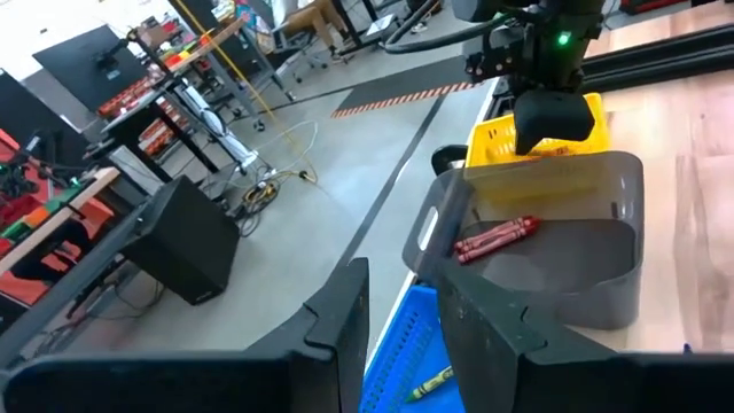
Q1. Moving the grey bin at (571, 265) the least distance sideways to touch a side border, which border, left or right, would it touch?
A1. right

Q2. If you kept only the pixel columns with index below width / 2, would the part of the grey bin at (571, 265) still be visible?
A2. no

